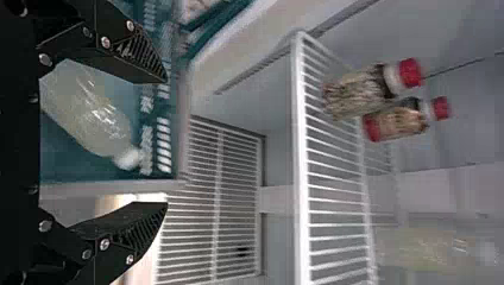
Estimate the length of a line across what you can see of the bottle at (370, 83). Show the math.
Real size ≈ 5.7 cm
Endpoints: (365, 69), (379, 108)
Apparent size = √((379 - 365)² + (108 - 69)²) = 41 px
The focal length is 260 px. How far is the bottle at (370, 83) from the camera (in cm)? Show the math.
Distance = focal length × real size / apparent size = 260 × 5.7 / 41 = 36.1 cm
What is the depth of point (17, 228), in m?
0.077
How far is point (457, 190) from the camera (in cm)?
47.6
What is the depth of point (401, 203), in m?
0.543
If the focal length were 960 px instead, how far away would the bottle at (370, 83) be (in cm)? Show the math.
Distance = focal length × real size / apparent size = 960 × 5.7 / 41 = 133.5 cm
